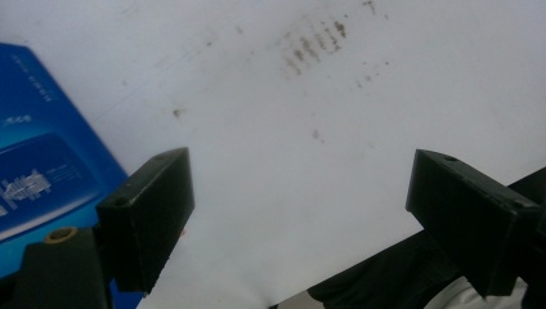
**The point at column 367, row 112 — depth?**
About 28.3 cm.

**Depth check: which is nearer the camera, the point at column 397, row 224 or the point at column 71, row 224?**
The point at column 71, row 224.

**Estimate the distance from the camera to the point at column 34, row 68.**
About 25.6 cm.

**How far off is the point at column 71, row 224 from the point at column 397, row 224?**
About 31.5 cm.

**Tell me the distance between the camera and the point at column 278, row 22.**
About 26.1 cm.

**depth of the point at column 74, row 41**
About 26.5 cm.

